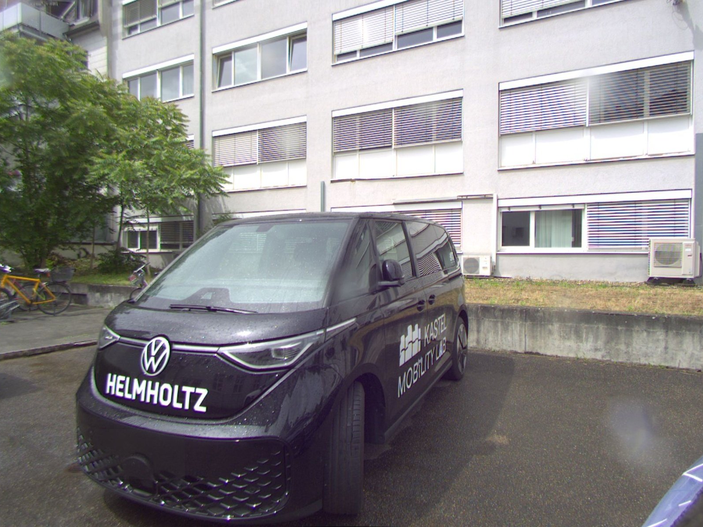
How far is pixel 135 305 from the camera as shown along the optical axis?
124 inches

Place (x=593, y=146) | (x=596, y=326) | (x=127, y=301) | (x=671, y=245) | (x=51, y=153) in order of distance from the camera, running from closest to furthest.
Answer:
(x=127, y=301), (x=596, y=326), (x=671, y=245), (x=593, y=146), (x=51, y=153)

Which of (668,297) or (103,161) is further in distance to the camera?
(103,161)

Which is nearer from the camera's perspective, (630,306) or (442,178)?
(630,306)

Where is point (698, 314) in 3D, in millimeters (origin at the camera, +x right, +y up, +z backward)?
(4501, -630, -5717)

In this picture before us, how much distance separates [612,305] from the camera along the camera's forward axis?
6661 millimetres

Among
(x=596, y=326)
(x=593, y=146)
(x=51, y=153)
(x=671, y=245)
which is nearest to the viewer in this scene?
(x=596, y=326)

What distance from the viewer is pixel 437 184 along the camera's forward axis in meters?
12.7

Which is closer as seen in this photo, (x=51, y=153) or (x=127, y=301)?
(x=127, y=301)

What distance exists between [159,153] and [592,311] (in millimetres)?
11650

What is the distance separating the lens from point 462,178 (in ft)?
40.5

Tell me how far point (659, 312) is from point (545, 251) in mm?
5644

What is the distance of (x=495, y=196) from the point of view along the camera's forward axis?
11.9 meters

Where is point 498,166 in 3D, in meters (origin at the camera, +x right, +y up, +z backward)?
(4.01, 2.54, -11.88)

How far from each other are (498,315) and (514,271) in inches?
218

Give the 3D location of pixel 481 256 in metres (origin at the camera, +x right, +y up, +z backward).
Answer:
(3.50, 0.18, -11.81)

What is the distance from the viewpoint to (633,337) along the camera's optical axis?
5.96 metres

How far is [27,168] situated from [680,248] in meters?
17.7

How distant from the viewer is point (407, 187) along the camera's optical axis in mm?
13110

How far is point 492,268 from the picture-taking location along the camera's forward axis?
1171cm

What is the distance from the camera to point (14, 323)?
850 cm

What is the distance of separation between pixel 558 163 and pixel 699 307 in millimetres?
5843

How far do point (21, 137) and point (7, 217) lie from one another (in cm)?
218
